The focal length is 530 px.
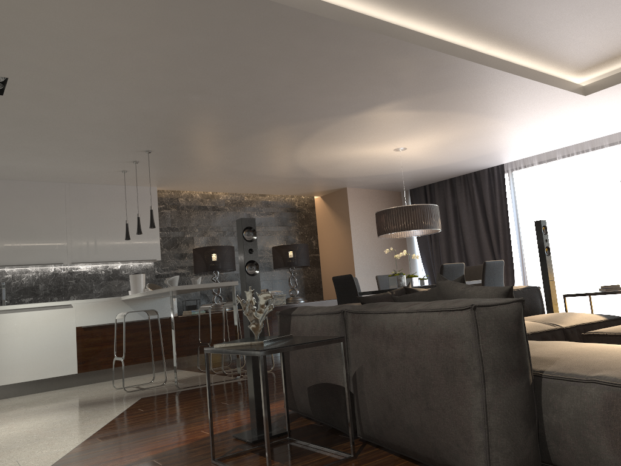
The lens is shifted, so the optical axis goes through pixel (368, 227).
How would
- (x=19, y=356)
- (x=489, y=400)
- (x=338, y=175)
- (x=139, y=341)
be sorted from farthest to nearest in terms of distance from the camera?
(x=338, y=175)
(x=139, y=341)
(x=19, y=356)
(x=489, y=400)

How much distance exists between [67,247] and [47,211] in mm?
502

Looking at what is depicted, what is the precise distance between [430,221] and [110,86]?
368cm

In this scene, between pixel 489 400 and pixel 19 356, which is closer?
pixel 489 400

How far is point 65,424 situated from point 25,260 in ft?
10.4

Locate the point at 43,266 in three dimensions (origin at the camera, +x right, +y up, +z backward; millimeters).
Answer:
(-4063, -486, -6651)

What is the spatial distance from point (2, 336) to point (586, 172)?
7.74 metres

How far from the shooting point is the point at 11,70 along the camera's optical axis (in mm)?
3656

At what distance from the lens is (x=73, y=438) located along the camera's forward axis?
3.51 m

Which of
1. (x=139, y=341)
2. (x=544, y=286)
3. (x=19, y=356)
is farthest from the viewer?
(x=139, y=341)

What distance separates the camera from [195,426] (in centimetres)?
349

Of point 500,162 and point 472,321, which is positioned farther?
point 500,162

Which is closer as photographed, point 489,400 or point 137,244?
point 489,400

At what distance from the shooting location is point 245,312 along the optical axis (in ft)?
9.00

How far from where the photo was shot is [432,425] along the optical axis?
2.11m

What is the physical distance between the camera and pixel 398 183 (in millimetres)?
8979

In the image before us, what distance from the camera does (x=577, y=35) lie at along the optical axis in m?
4.43

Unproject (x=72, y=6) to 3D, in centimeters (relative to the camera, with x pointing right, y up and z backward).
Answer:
(-166, 124, -298)

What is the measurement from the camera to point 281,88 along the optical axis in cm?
444

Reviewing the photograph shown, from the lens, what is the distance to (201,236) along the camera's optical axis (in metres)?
8.14

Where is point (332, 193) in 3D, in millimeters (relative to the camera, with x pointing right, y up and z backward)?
(-627, 591, -9163)

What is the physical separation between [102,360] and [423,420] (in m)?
5.52

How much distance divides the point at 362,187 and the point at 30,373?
531cm
